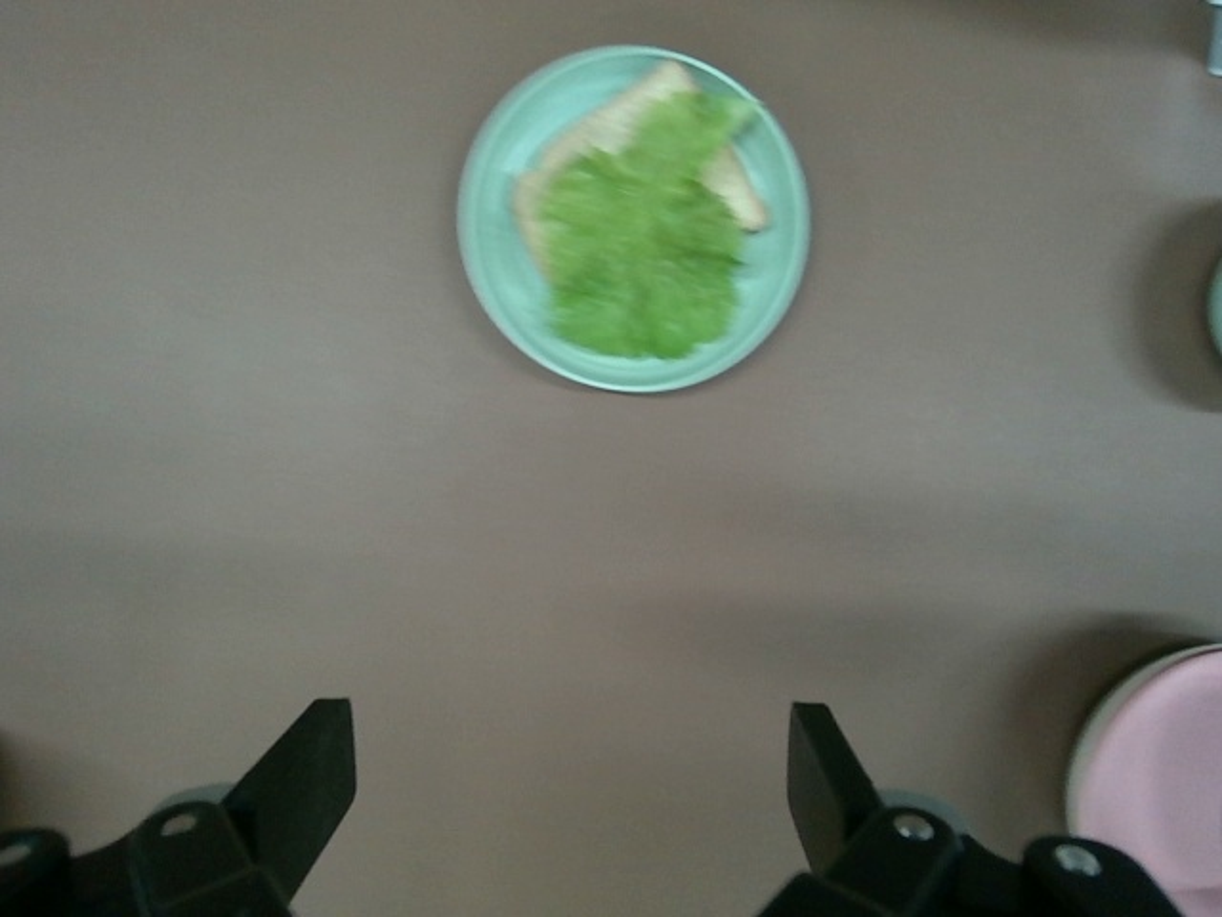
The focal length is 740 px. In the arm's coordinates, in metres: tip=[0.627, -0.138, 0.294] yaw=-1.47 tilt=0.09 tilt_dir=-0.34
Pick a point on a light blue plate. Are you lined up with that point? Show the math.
Light blue plate: pixel (569, 86)
Spot straight below the gripper: (583, 566)
Offset right in the picture ≈ -0.001 m
Offset up in the picture ≈ 0.281 m
Picture right, in the arm's axes = (cos(yaw), sin(yaw)) = (cos(-1.47), sin(-1.47)) = (0.101, -0.995)
Picture up, in the arm's axes = (-sin(yaw), cos(yaw)) = (0.995, 0.101)
Move = offset right × picture right + offset up × picture up = -0.001 × (0.101, -0.995) + 0.281 × (0.995, 0.101) = (0.279, 0.029) m
New position = tip + move = (0.627, -0.138) + (0.279, 0.029) = (0.906, -0.109) m
Length of the move = √(0.279² + 0.029²) = 0.281 m
Lined up (within 0.02 m)? 0.281 ≥ 0.02, so no
